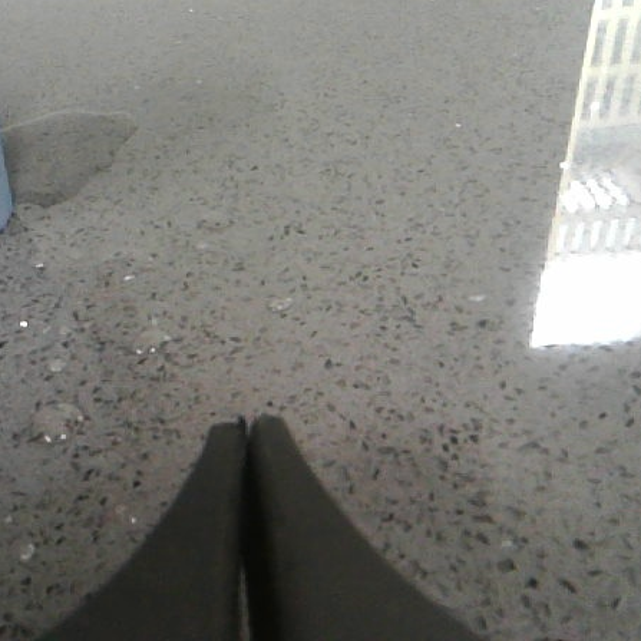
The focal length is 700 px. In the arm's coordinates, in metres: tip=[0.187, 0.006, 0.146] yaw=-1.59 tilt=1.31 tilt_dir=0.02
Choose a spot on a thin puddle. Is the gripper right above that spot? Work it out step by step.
Thin puddle: pixel (65, 154)
Spot straight below the gripper: (283, 576)
Gap right in the image ≈ -0.080 m
Gap up in the image ≈ 0.191 m
Image right, in the arm's axes = (cos(yaw), sin(yaw)) = (cos(-1.59), sin(-1.59)) = (-0.019, -1.000)
Image up, in the arm's axes = (-sin(yaw), cos(yaw)) = (1.000, -0.019)
Move = gap right × image right + gap up × image up = -0.080 × (-0.019, -1.000) + 0.191 × (1.000, -0.019) = (0.193, 0.076) m
Goal = tip + move = (0.187, 0.006) + (0.193, 0.076) = (0.380, 0.082) m
Distance to move = √(0.193² + 0.076²) = 0.207 m
Lined up (within 0.02 m)? 0.207 ≥ 0.02, so no
